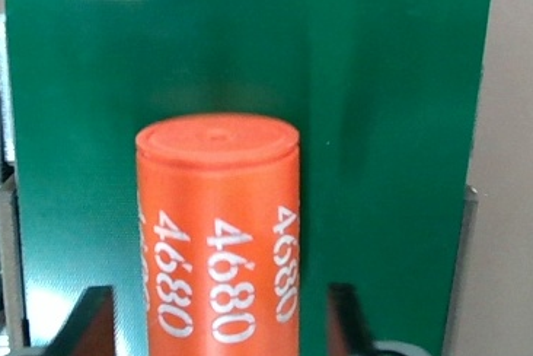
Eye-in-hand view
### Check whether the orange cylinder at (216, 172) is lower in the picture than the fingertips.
Nope.

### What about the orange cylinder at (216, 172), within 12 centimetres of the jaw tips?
Yep.

